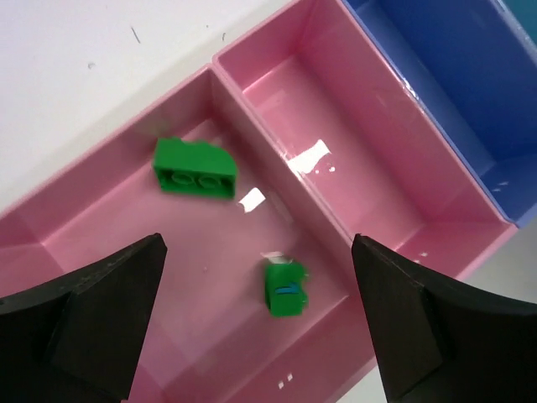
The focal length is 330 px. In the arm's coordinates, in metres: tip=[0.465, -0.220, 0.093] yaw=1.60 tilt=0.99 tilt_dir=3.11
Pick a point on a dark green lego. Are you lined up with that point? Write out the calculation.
Dark green lego: pixel (198, 168)
Going straight down, the gripper lands at: (250, 241)
Offset right in the image ≈ -0.032 m
Offset up in the image ≈ 0.043 m
Image right, in the arm's axes = (cos(yaw), sin(yaw)) = (cos(1.60), sin(1.60)) = (-0.029, 1.000)
Image up, in the arm's axes = (-sin(yaw), cos(yaw)) = (-1.000, -0.029)
Move = offset right · image right + offset up · image up = -0.032 · (-0.029, 1.000) + 0.043 · (-1.000, -0.029) = (-0.042, -0.033) m
Target = tip + move = (0.465, -0.220) + (-0.042, -0.033) = (0.423, -0.253) m
Distance to move = √((-0.042)² + (-0.033)²) = 0.053 m
Lined up (within 0.02 m)? 0.053 ≥ 0.02, so no
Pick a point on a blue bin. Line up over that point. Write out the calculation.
Blue bin: pixel (457, 54)
Going straight down, the gripper lands at: (250, 241)
Offset right in the image ≈ 0.137 m
Offset up in the image ≈ 0.124 m
Image right, in the arm's axes = (cos(yaw), sin(yaw)) = (cos(1.60), sin(1.60)) = (-0.029, 1.000)
Image up, in the arm's axes = (-sin(yaw), cos(yaw)) = (-1.000, -0.029)
Move = offset right · image right + offset up · image up = 0.137 · (-0.029, 1.000) + 0.124 · (-1.000, -0.029) = (-0.128, 0.133) m
Target = tip + move = (0.465, -0.220) + (-0.128, 0.133) = (0.337, -0.087) m
Distance to move = √((-0.128)² + 0.133²) = 0.185 m
Lined up to begin with (within 0.02 m)? 0.185 ≥ 0.02, so no
